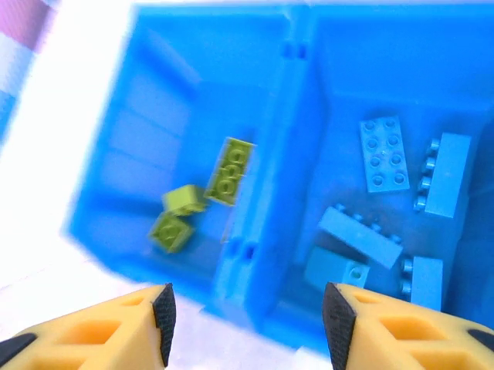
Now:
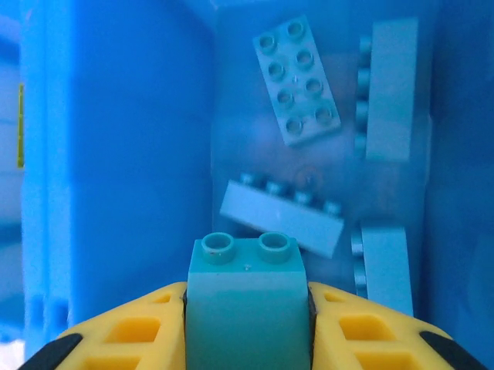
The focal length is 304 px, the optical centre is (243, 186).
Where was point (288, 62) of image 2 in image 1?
[381, 141]
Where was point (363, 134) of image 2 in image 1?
[425, 197]
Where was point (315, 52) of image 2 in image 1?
[400, 139]
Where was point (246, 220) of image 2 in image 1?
[336, 233]
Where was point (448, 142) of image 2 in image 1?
[479, 214]
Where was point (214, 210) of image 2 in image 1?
[302, 225]
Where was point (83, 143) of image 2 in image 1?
[283, 164]
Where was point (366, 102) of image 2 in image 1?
[430, 178]
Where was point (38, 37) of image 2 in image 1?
[276, 106]
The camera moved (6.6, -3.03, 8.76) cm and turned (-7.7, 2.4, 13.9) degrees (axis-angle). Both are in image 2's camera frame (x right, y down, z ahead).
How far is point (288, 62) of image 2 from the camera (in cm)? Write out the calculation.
Same point in image 1: (381, 141)
Lens distortion: small
Without the rotation = (381, 141) rotated by (7.7, -2.4, -13.9) degrees = (351, 68)
Parallax in x = 351 − 288 = 63 px
Pixels from centre = 351 − 243 = 108 px
Depth = (focal length × move right − pixels from centre × move ahead) ÷ parallax = (304 × 6.6 − 108 × 8.76) ÷ 63 = (2006.4 − 946.08) ÷ 63 = 1060.32 ÷ 63 = 16.8 cm
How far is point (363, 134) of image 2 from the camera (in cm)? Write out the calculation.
Same point in image 1: (425, 197)
Lens distortion: small
Without the rotation = (425, 197) rotated by (7.7, -2.4, -13.9) degrees = (403, 114)
Parallax in x = 403 − 363 = 40 px
Pixels from centre = 403 − 243 = 160 px
Depth = (focal length × move right − pixels from centre × move ahead) ÷ parallax = (304 × 6.6 − 160 × 8.76) ÷ 40 = (2006.4 − 1401.6) ÷ 40 = 604.8 ÷ 40 = 15.1 cm
